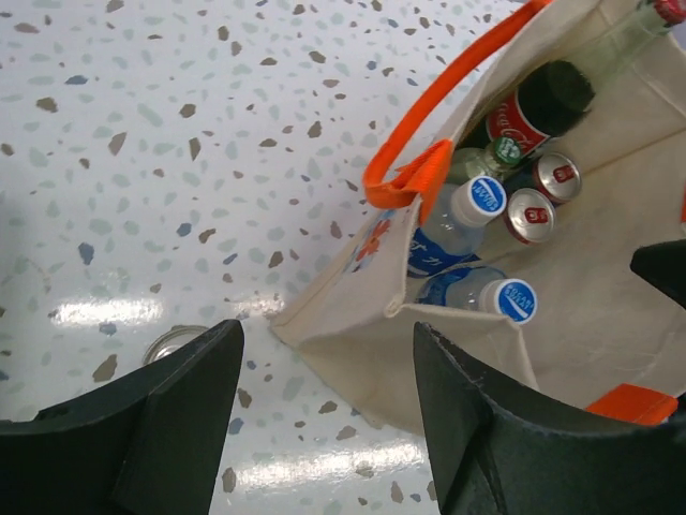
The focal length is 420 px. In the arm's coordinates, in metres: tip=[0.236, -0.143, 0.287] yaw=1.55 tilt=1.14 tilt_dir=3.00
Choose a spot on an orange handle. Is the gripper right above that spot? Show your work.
Orange handle: at (422, 177)
Where the gripper would land: (264, 363)
Error right in the image ~ 0.053 m
Error up in the image ~ 0.078 m
Image right, in the arm's axes = (cos(yaw), sin(yaw)) = (cos(1.55), sin(1.55)) = (0.021, 1.000)
Image up, in the arm's axes = (-sin(yaw), cos(yaw)) = (-1.000, 0.021)
Move = error right * image right + error up * image up = 0.053 * (0.021, 1.000) + 0.078 * (-1.000, 0.021) = (-0.077, 0.055) m
New position = tip + move = (0.236, -0.143) + (-0.077, 0.055) = (0.159, -0.088) m
Length of the move = sqrt((-0.077)**2 + 0.055**2) = 0.095 m
Lined up (within 0.02 m)? 0.095 >= 0.02, so no
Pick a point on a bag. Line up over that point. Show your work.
Bag: at (604, 332)
Where the gripper would land: (264, 363)
Error right in the image ~ 0.245 m
Error up in the image ~ 0.018 m
Image right, in the arm's axes = (cos(yaw), sin(yaw)) = (cos(1.55), sin(1.55)) = (0.021, 1.000)
Image up, in the arm's axes = (-sin(yaw), cos(yaw)) = (-1.000, 0.021)
Move = error right * image right + error up * image up = 0.245 * (0.021, 1.000) + 0.018 * (-1.000, 0.021) = (-0.013, 0.245) m
New position = tip + move = (0.236, -0.143) + (-0.013, 0.245) = (0.223, 0.102) m
Length of the move = sqrt((-0.013)**2 + 0.245**2) = 0.245 m
Lined up before the move (within 0.02 m)? 0.245 >= 0.02, so no
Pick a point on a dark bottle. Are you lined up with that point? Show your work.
Dark bottle: at (551, 101)
Where the gripper would land: (264, 363)
Error right in the image ~ 0.202 m
Error up in the image ~ 0.197 m
Image right, in the arm's axes = (cos(yaw), sin(yaw)) = (cos(1.55), sin(1.55)) = (0.021, 1.000)
Image up, in the arm's axes = (-sin(yaw), cos(yaw)) = (-1.000, 0.021)
Move = error right * image right + error up * image up = 0.202 * (0.021, 1.000) + 0.197 * (-1.000, 0.021) = (-0.193, 0.206) m
New position = tip + move = (0.236, -0.143) + (-0.193, 0.206) = (0.043, 0.063) m
Length of the move = sqrt((-0.193)**2 + 0.206**2) = 0.282 m
Lined up (within 0.02 m)? 0.282 >= 0.02, so no
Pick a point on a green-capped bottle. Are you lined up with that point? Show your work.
Green-capped bottle: at (491, 161)
Where the gripper would land: (264, 363)
Error right in the image ~ 0.165 m
Error up in the image ~ 0.156 m
Image right, in the arm's axes = (cos(yaw), sin(yaw)) = (cos(1.55), sin(1.55)) = (0.021, 1.000)
Image up, in the arm's axes = (-sin(yaw), cos(yaw)) = (-1.000, 0.021)
Move = error right * image right + error up * image up = 0.165 * (0.021, 1.000) + 0.156 * (-1.000, 0.021) = (-0.153, 0.168) m
New position = tip + move = (0.236, -0.143) + (-0.153, 0.168) = (0.083, 0.025) m
Length of the move = sqrt((-0.153)**2 + 0.168**2) = 0.227 m
Lined up (within 0.02 m)? 0.227 >= 0.02, so no
